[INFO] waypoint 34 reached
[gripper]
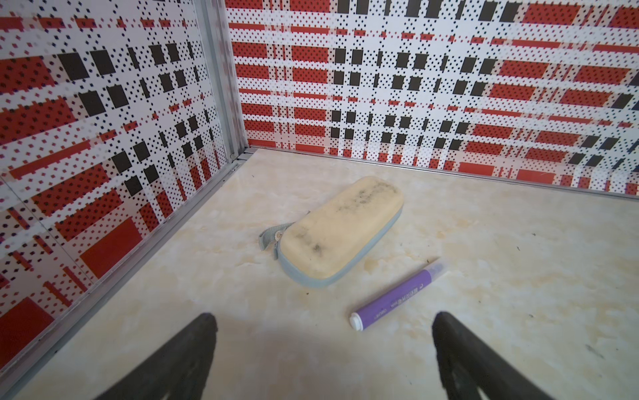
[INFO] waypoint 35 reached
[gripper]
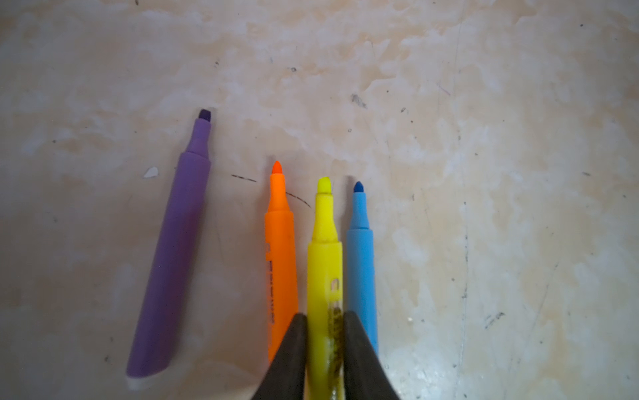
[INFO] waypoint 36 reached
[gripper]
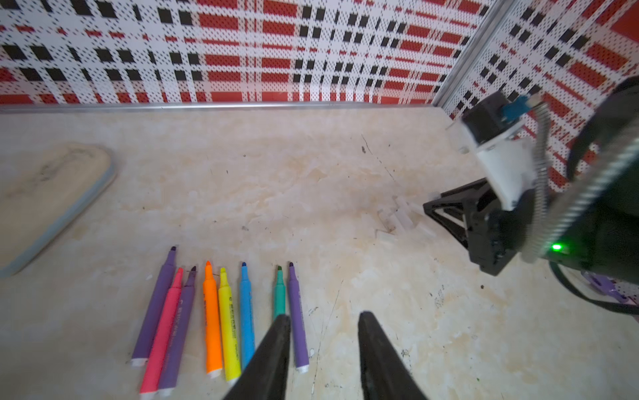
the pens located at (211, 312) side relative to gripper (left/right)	left
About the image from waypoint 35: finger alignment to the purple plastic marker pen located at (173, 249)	left: 0.07 meters, up: 0.02 meters
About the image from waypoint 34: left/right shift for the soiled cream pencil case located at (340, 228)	right: 0.02 meters
